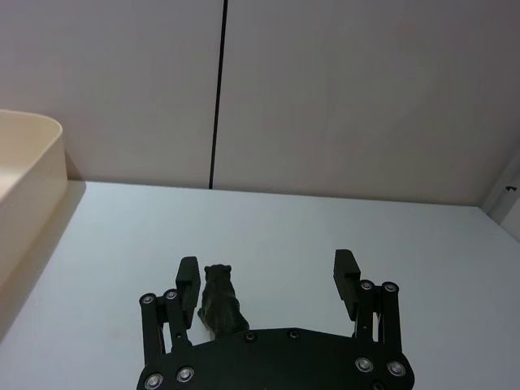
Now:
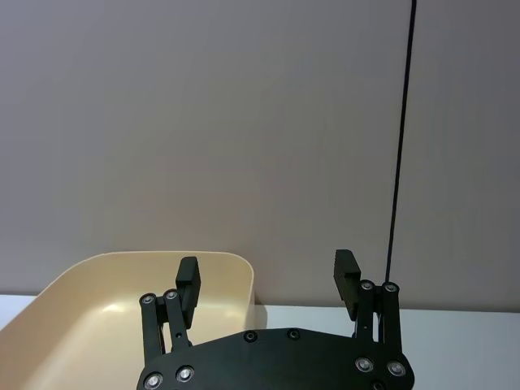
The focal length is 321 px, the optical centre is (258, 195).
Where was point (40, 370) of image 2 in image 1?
out of view
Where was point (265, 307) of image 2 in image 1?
[85, 184]
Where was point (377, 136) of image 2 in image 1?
out of view
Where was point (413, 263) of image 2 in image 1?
[234, 139]
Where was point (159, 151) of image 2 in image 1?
out of view
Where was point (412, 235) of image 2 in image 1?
[233, 108]
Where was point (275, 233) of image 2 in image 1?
[93, 91]
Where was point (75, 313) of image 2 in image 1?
out of view
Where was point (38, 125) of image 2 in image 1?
out of view
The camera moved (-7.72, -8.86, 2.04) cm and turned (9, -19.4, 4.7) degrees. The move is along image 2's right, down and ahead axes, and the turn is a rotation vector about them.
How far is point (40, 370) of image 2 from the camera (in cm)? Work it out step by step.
In image 1: out of view, so can't triangulate
Depth ~ 35.1 cm
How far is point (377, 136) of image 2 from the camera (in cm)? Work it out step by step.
In image 1: out of view, so can't triangulate
Depth ~ 30.8 cm
